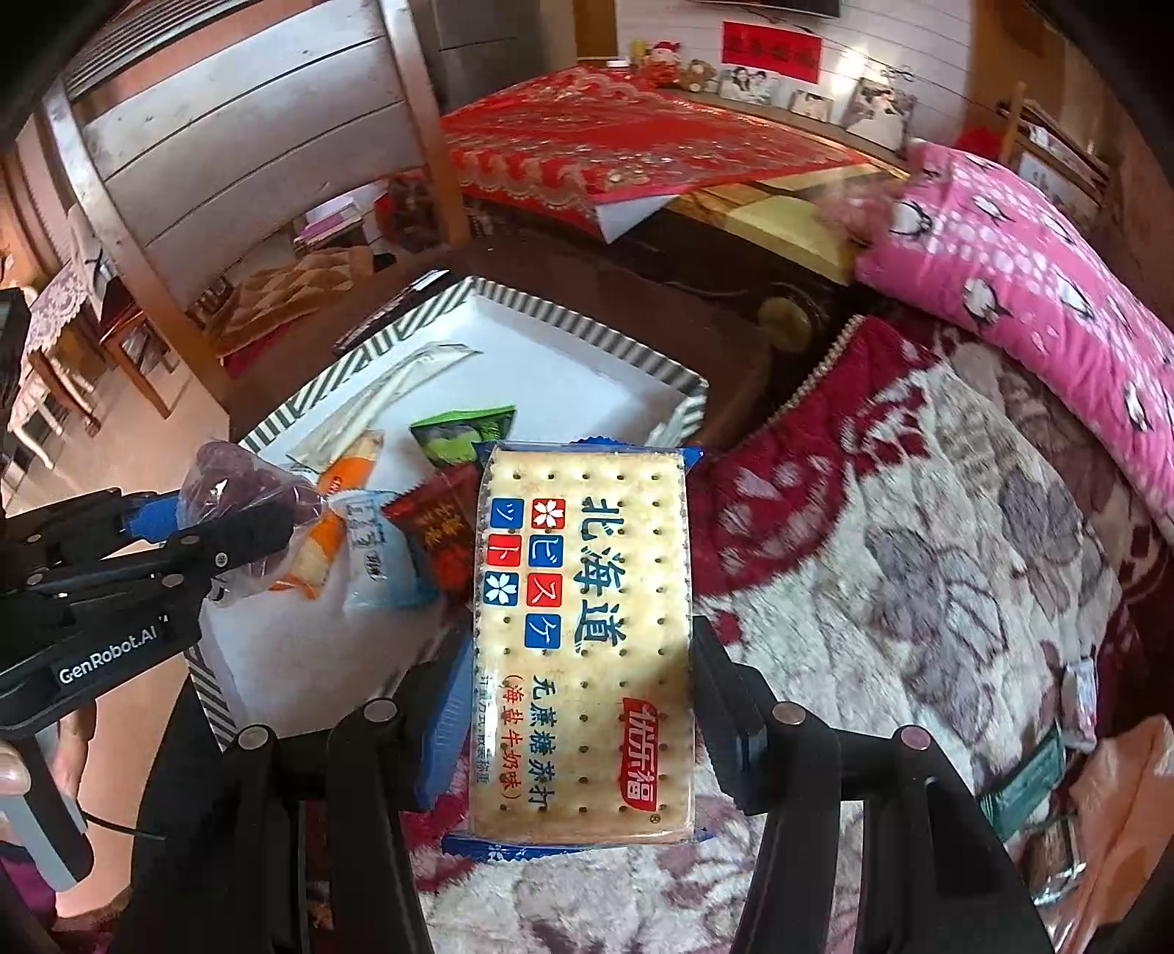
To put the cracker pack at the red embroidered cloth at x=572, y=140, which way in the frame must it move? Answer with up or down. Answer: Up
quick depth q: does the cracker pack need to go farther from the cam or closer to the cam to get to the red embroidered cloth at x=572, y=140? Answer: Farther
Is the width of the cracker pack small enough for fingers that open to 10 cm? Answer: Yes
